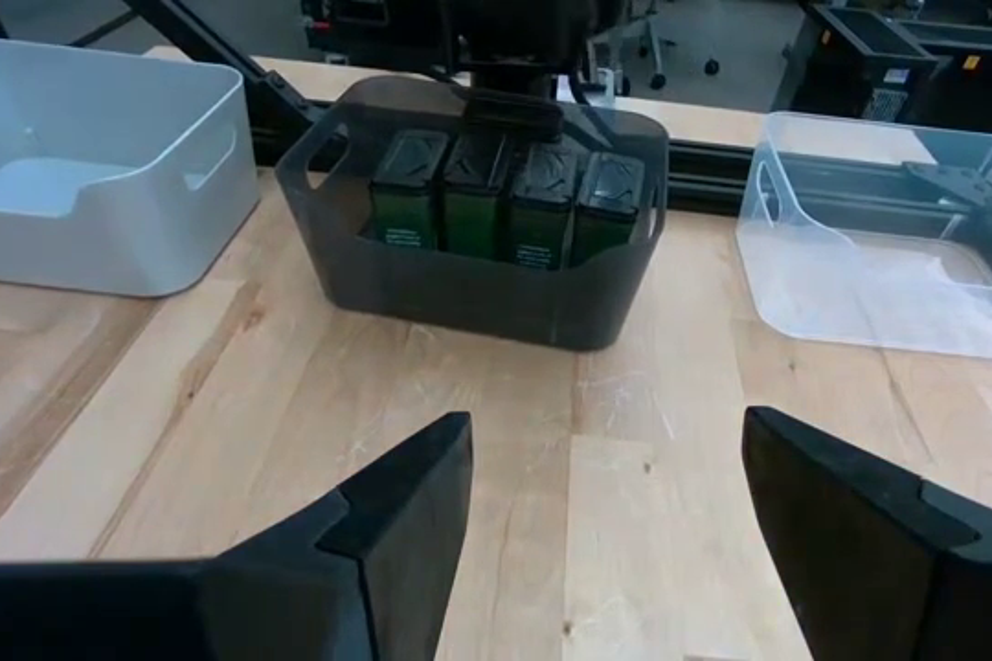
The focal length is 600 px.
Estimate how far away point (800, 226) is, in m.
0.312
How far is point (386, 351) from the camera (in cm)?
32.3
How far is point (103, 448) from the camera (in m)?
0.267
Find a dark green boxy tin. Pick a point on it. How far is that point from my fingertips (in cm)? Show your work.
Where the fingertips would meet: at (601, 434), depth ~ 10.9 cm
Dark green boxy tin: at (401, 182), depth ~ 28.3 cm
Forward = object depth - fingertip depth = 28.3 - 10.9 = 17.4 cm
Right of the fingertips ~ -7.9 cm
Down from the fingertips ~ -9.0 cm
Total distance = sqrt(forward**2 + right**2 + down**2) = sqrt(17.4**2 + (-7.9)**2 + (-9.0)**2) = 21.1 cm
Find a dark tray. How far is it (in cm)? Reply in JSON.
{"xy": [561, 309], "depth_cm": 30.8}
